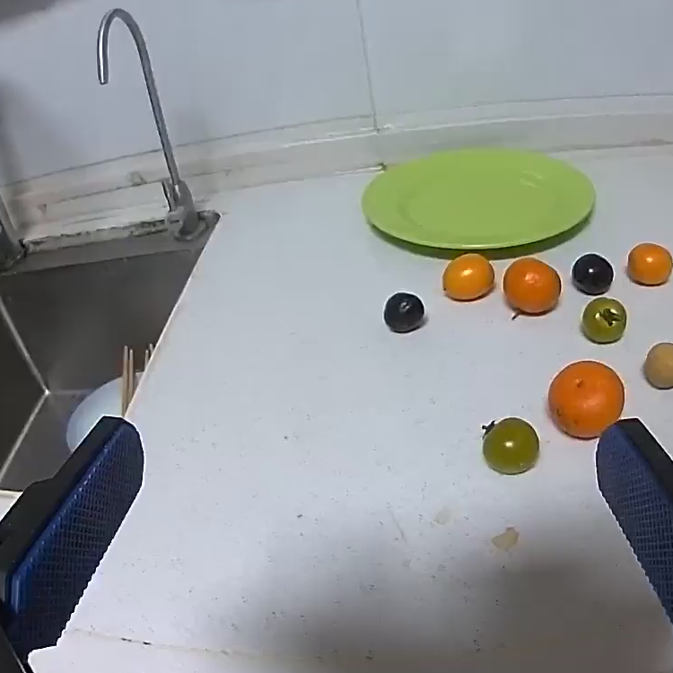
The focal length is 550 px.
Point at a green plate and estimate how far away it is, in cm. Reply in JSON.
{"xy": [488, 196], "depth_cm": 52.2}
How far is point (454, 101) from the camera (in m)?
0.611
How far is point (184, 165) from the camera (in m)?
0.633
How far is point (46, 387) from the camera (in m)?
0.654
